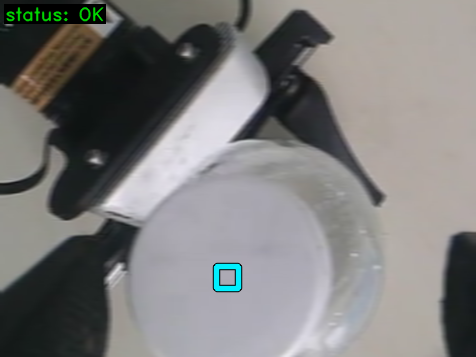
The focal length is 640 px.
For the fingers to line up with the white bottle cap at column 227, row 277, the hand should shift 1.0 cm left.
